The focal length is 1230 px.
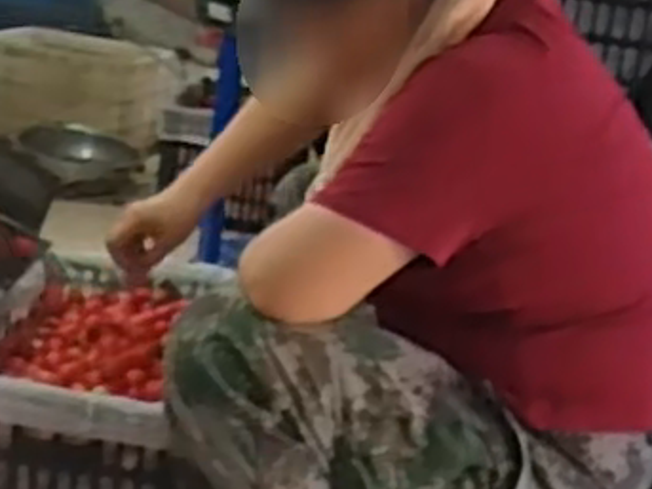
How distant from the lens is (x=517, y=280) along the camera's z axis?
1233mm

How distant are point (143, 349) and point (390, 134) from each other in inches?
21.78

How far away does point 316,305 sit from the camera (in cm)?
117.3

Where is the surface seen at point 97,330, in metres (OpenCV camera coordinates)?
(-0.298, 0.112, 1.618)

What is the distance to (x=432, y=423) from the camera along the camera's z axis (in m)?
1.196

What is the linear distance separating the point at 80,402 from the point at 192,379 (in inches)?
9.17

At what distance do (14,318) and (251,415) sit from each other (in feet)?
2.119

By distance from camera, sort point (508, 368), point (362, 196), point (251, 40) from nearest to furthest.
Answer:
1. point (362, 196)
2. point (508, 368)
3. point (251, 40)

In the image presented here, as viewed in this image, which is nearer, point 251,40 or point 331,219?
point 331,219

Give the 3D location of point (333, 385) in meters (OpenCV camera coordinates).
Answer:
(0.007, 0.134, 1.177)

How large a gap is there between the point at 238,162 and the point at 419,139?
16.28 inches

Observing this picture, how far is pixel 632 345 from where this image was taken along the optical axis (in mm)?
1274

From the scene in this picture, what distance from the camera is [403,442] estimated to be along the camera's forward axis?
1.194 metres

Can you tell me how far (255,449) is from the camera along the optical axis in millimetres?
1171

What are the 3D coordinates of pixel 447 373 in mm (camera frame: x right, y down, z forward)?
(122, 130, 1235)

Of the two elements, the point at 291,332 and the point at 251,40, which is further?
the point at 251,40

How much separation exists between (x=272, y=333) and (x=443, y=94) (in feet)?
0.920

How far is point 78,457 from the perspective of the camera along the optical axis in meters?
1.376

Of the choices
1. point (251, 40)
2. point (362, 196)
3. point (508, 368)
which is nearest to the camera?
point (362, 196)

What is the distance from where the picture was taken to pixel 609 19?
1.685 meters

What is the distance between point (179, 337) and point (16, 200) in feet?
1.767

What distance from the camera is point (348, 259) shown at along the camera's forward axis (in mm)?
1157
